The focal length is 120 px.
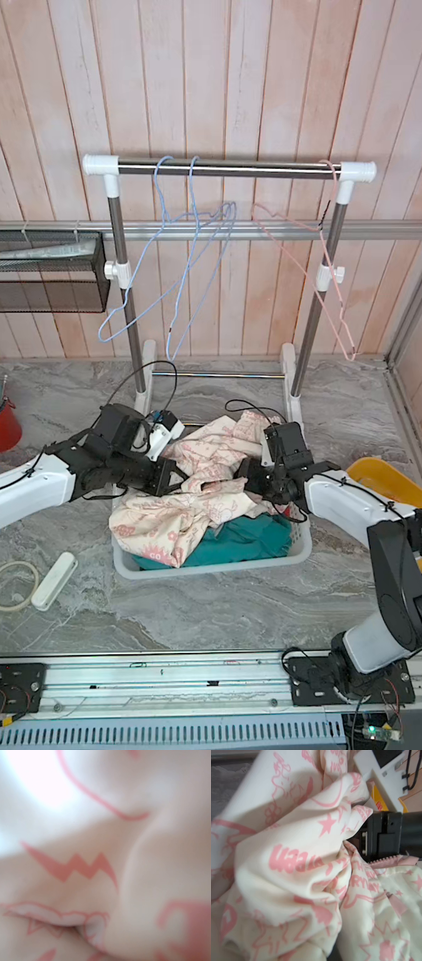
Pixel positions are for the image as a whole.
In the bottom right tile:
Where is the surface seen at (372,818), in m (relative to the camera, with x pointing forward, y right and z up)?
(0.128, 0.061, 0.038)

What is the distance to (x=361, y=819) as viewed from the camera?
4.22 inches

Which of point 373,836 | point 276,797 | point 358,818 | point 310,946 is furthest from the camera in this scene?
point 373,836

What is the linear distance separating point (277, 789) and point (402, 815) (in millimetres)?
142

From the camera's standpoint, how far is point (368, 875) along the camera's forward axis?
9.9 centimetres

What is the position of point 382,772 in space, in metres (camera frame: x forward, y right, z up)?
(0.127, 0.071, 0.084)

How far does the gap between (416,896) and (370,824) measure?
80mm

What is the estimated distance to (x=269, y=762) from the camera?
72mm

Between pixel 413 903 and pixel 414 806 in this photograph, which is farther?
pixel 414 806

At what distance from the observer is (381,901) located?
0.088 m

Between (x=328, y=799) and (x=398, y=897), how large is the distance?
10.3cm

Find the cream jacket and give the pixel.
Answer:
(282, 841)

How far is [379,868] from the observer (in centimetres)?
12.4

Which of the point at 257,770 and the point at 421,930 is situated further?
the point at 421,930

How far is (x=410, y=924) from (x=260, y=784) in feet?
0.475

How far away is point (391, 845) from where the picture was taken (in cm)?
12.9

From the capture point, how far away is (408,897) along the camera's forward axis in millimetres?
109

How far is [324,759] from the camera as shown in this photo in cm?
10.5
